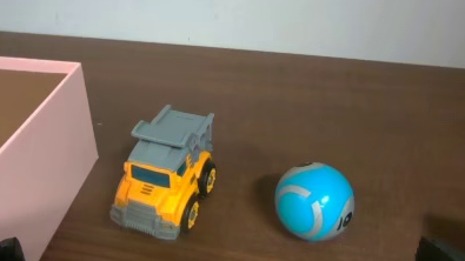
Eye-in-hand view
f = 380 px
Question: Explaining to a person looking back at the camera: is the blue ball on their left or right relative to the yellow toy truck?
Answer: left

Question: Should I advise someone starting from the blue ball to search to the left in the image for the yellow toy truck?
Answer: yes

